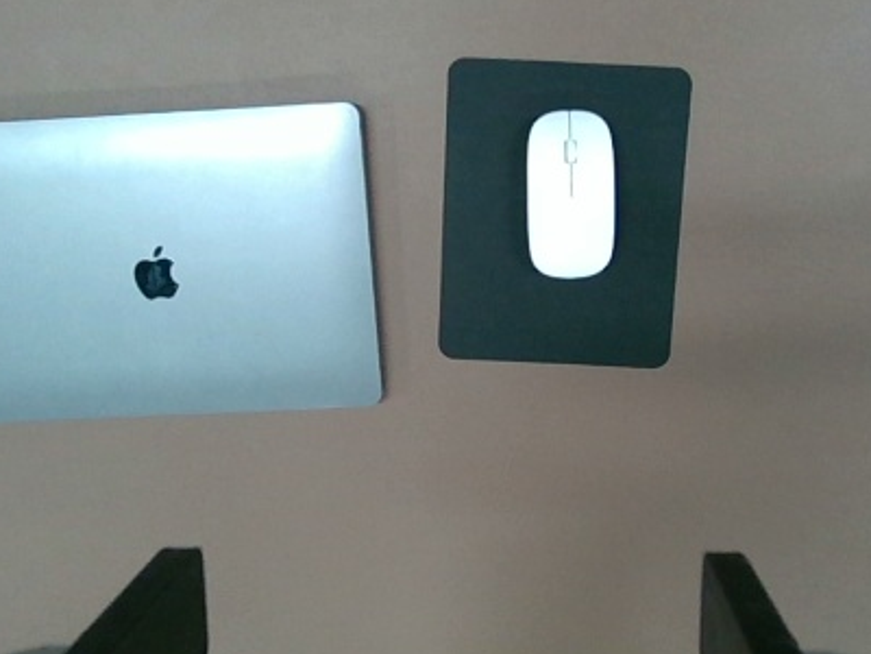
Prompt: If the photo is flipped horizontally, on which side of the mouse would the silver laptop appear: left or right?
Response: right

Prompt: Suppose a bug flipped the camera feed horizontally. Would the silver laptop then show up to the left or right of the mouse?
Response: right

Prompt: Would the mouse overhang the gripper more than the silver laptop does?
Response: no

